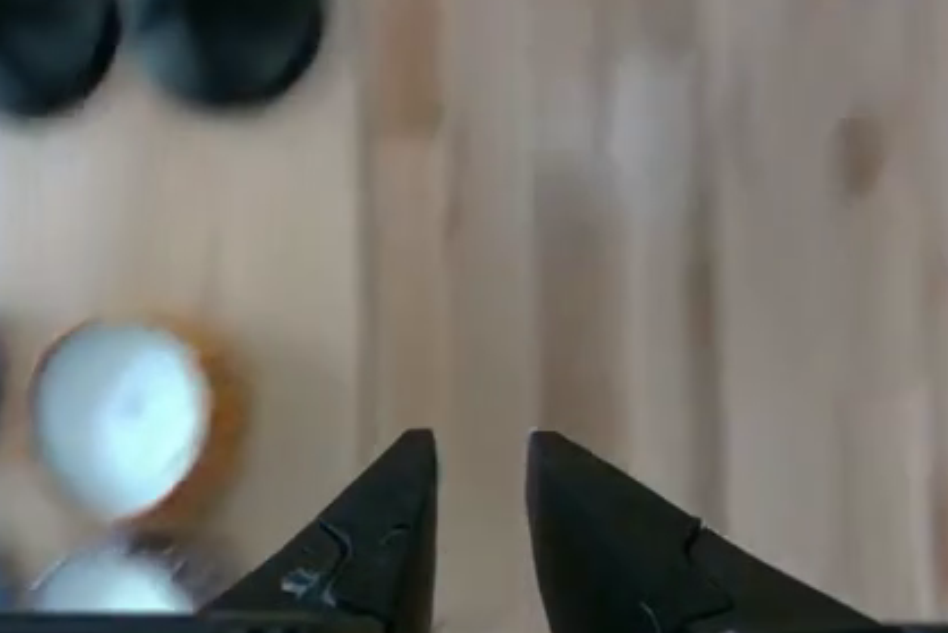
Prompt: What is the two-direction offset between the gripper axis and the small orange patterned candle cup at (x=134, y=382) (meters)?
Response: 0.095 to the left / 0.030 down

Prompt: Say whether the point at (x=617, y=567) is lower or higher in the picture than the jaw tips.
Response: lower

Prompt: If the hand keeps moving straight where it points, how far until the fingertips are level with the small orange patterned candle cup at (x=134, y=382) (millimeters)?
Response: 109

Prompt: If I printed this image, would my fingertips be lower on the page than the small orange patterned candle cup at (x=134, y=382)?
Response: yes

